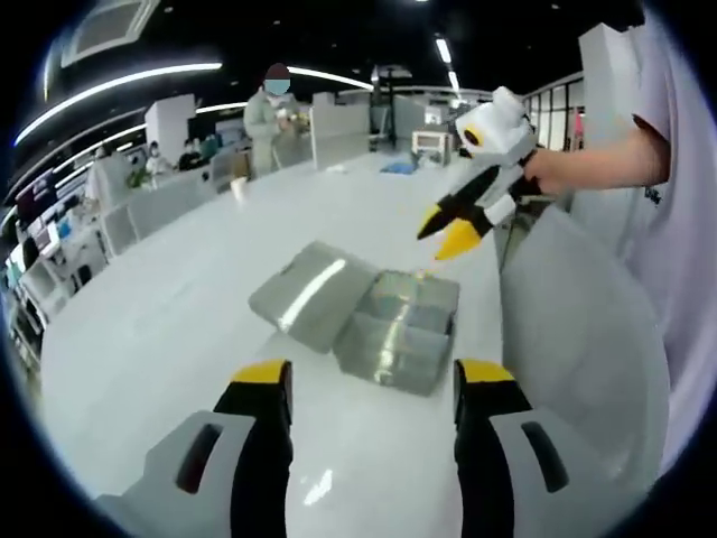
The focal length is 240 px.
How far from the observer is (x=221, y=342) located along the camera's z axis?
11.45 inches

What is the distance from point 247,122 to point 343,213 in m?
1.38

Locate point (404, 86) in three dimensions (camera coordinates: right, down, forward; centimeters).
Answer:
(84.8, -391.9, 433.0)

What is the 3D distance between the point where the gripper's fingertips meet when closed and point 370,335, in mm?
139

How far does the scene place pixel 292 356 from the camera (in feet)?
0.92

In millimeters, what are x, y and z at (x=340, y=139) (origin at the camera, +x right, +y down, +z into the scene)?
(-167, -723, 1305)

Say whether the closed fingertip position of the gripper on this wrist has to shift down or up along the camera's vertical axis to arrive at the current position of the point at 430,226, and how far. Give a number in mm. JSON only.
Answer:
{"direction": "up", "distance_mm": 91}

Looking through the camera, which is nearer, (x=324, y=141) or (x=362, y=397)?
(x=362, y=397)

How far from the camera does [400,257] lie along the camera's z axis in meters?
0.47

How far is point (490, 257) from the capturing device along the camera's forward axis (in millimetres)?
455

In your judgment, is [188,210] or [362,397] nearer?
[362,397]

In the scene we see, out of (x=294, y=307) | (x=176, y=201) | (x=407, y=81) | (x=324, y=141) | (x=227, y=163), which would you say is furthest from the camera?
(x=407, y=81)

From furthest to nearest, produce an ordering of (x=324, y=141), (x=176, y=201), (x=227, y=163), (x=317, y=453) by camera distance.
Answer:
(x=227, y=163), (x=324, y=141), (x=176, y=201), (x=317, y=453)

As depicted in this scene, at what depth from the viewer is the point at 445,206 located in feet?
0.91

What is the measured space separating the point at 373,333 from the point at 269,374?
0.603 ft

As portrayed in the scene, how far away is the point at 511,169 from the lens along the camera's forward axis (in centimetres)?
21.0

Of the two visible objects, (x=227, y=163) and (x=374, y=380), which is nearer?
(x=374, y=380)

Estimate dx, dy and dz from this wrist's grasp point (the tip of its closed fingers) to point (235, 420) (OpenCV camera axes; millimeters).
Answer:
(-40, 1, -70)

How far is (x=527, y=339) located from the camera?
25.6 cm

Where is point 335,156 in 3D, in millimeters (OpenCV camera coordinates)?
(-190, -607, 1305)

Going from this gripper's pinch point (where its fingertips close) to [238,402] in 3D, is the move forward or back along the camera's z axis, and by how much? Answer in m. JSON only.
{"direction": "back", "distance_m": 0.060}

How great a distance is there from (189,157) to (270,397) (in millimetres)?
4151

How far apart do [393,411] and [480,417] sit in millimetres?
190

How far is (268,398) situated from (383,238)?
48.1cm

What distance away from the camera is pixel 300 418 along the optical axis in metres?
0.21

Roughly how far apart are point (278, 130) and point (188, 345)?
5.044ft

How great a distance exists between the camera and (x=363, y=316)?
0.888ft
